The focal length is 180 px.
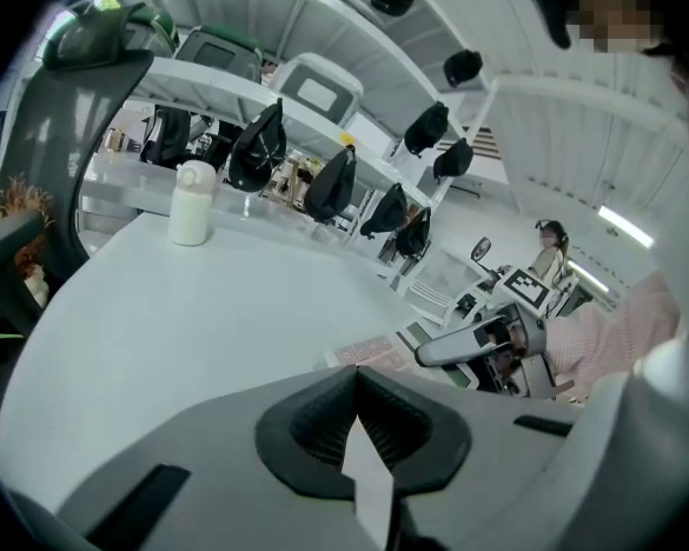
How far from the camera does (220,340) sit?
0.512 ft

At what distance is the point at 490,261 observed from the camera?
309.6 centimetres

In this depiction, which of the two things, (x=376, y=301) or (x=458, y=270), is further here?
(x=458, y=270)

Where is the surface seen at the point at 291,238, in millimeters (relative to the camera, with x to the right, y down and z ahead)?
(-188, -132, 614)

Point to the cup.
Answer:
(191, 201)

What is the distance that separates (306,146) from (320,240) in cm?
54.1

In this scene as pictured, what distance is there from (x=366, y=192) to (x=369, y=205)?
11.1cm

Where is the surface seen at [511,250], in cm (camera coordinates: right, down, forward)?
(343.2, -55.4, 281.1)

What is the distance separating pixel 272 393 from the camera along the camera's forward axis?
2.78 inches

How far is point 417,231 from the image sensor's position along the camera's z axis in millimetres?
859

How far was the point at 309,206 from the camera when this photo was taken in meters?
0.579

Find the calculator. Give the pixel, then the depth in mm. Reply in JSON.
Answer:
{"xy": [372, 352], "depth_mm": 166}

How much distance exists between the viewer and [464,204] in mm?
3588

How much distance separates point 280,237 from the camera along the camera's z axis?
1.895 ft

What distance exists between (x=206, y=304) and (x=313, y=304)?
160 mm

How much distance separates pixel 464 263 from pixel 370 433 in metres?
1.121

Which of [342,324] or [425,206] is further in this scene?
[425,206]

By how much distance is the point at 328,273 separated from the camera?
17.02 inches
